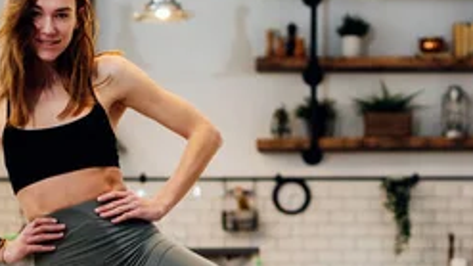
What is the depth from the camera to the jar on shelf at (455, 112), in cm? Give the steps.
Edges: (455, 84), (455, 140)
Actual span parallel to the image plane ~ 35.5 cm
Apparent span = 140 - 84 = 56 px
Focal length ~ 1440 px
Distance = focal length * actual span / apparent span = 1440 * 35.5 / 56 = 912.9 cm
